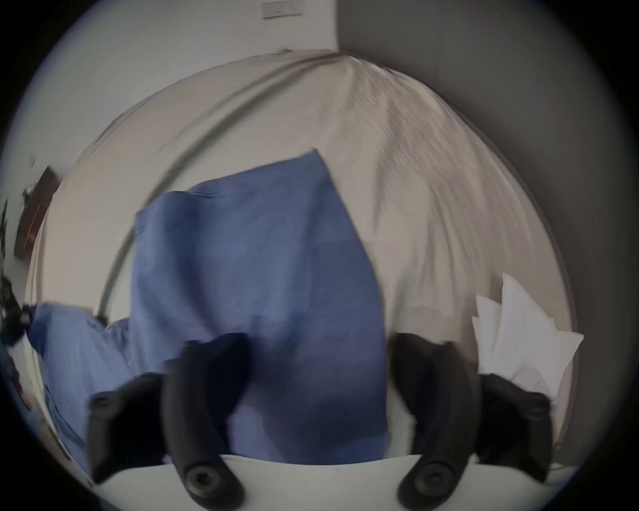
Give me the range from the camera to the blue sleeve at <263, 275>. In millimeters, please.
about 105 mm

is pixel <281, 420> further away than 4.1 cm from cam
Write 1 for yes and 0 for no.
1

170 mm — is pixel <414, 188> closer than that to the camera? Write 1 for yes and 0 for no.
1

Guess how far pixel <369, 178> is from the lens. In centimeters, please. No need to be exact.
about 13 cm

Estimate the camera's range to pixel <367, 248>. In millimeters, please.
about 108 mm

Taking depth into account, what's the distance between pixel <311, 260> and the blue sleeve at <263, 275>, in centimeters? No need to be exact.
about 3 cm

